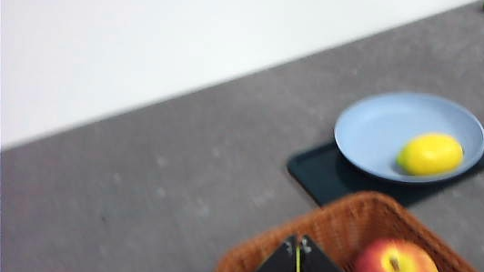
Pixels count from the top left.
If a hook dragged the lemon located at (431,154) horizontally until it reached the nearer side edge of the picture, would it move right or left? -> Right.
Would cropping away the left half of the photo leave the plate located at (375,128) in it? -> Yes.
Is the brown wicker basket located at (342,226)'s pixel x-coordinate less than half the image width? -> No.
